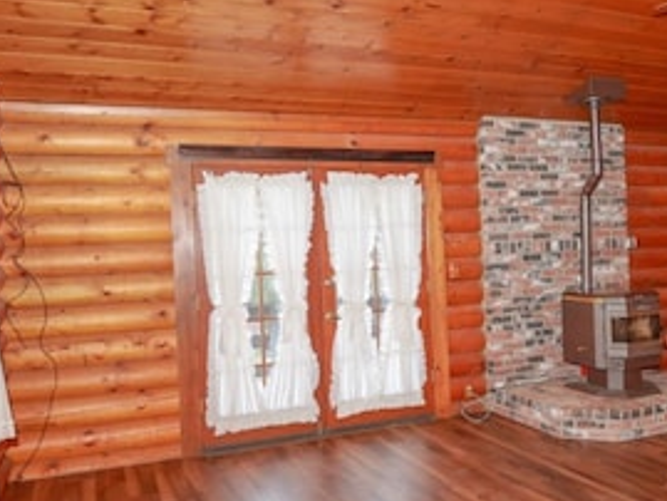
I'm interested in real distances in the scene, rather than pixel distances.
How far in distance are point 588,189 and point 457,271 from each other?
1.34m

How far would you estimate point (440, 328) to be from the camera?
5764mm

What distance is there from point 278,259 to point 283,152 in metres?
0.82

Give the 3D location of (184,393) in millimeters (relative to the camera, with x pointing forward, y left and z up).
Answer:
(5143, 1046, -1036)

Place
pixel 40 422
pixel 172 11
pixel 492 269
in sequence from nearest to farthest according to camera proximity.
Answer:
1. pixel 172 11
2. pixel 40 422
3. pixel 492 269

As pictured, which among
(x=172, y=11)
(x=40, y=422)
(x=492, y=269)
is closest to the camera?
(x=172, y=11)

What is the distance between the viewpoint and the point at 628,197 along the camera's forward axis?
645 cm

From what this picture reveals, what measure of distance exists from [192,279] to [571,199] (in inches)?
138

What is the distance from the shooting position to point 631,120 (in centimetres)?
632

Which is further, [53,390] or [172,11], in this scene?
[53,390]

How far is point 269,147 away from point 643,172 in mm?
3850

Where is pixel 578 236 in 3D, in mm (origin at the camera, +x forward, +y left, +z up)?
(6173, -2346, 132)

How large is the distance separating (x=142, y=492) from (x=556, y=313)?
3.76m

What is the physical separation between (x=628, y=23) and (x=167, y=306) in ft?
12.9

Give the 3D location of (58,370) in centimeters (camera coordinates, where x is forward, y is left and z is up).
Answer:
(492, 183, -82)

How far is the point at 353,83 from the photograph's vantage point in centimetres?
507

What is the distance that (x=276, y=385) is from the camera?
5.36m

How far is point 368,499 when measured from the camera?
4.00m

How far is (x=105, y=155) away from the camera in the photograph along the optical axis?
5.01 metres

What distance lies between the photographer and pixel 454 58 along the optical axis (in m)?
4.91

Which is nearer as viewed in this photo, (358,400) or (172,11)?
(172,11)

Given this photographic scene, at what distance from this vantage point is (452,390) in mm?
5778

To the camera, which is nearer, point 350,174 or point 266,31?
point 266,31
